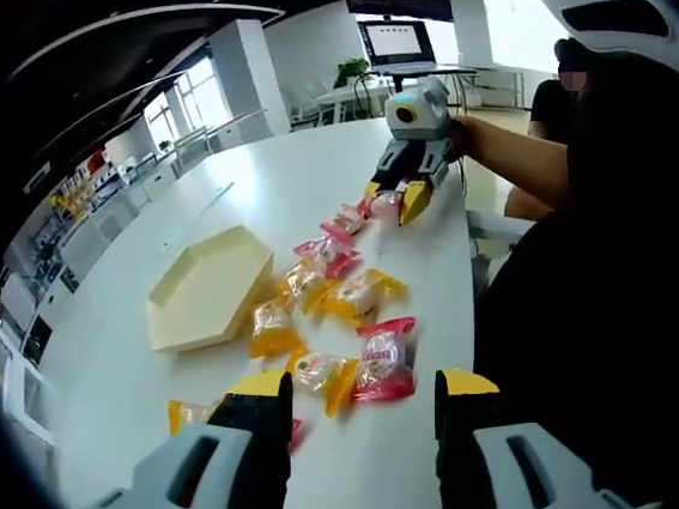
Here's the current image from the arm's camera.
(1) How long would a straight line from the spot at pixel (210, 92) to the cream hexagonal bowl at (205, 291) be? Measure in cm. Just the number.
Solution: 524
(2) i need the depth for the cream hexagonal bowl at (205, 291)
Measure in cm. Just the number.
Solution: 31
(3) How much extra distance from the camera does the spot at pixel (210, 92) have compared with the spot at pixel (303, 302)? Measure in cm. Just the number.
Solution: 347
(4) Quick one: the spot at pixel (441, 323) or the spot at pixel (470, 355), which is farther out from the camera?
Solution: spot at pixel (441, 323)
(5) In three-dimensional space, how far apart are the spot at pixel (449, 258) and the spot at pixel (192, 91)? Measure in cm. Just the number.
Solution: 588
(6) Which lies at the greater depth: the spot at pixel (173, 315) or the spot at pixel (192, 91)?
Solution: spot at pixel (192, 91)
(7) Depth reading at the spot at pixel (449, 258)? Measure in cm. Just the number.
Solution: 25
